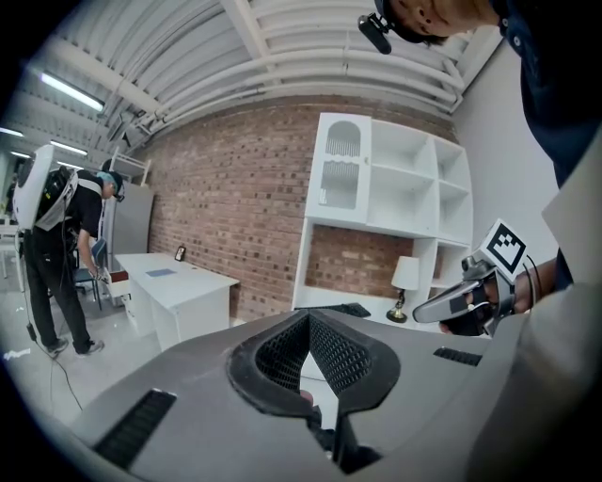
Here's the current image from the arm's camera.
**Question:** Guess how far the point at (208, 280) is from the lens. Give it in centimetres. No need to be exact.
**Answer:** Estimated at 94 centimetres.

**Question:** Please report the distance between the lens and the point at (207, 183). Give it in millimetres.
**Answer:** Looks like 1168 millimetres.

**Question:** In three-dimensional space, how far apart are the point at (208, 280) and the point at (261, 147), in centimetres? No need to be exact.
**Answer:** About 117 centimetres.

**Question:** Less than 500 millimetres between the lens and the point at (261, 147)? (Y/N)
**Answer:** N

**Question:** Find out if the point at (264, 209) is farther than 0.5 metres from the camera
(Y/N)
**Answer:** Y

